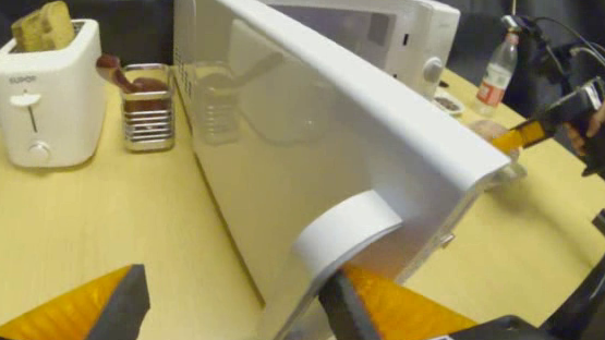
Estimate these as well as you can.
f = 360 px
Would you say the spot at <21, 7> sits under 30 centimeters away from the camera? No.
Camera-to-spot at <182, 232> range, in centimeters? Roughly is fine. Leave out the unit. 39
What's the distance to the spot at <507, 232> from the camera position, in centimeters? Roughly is fine. Leave out the unit. 50
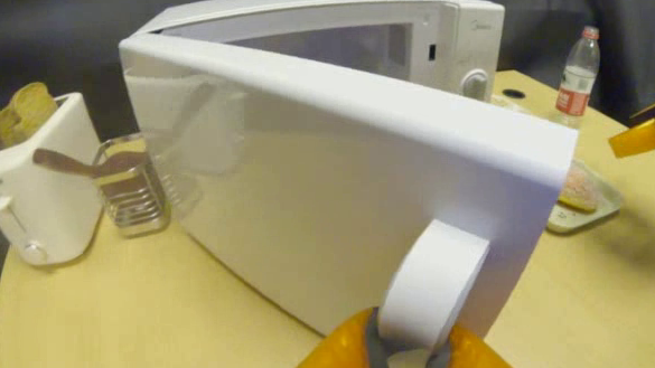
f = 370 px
Would you say the spot at <392, 106> sits under 20 centimeters away from the camera? Yes.
Camera-to-spot at <537, 355> range, in centimeters? Roughly is fine. Leave out the unit. 27
What's the distance to the spot at <344, 13> from the camera position, in centimeters? Roughly is fine. Leave out the unit. 34
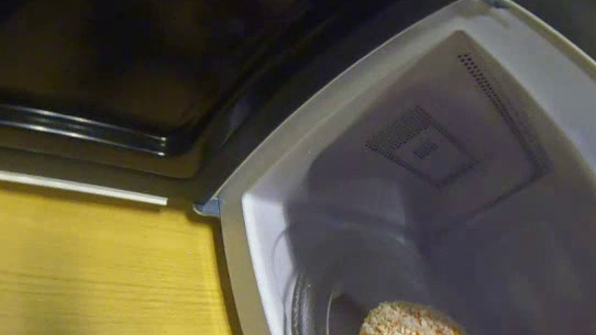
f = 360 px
Would you say the spot at <216, 229> sits under 60 centimeters away from the camera? Yes.
Camera-to-spot at <559, 24> range, in centimeters? Roughly is fine. Leave out the unit. 47
What's the distance to the spot at <144, 224> from the camera position, in centimeters? Roughly is fine. Leave out the unit. 22
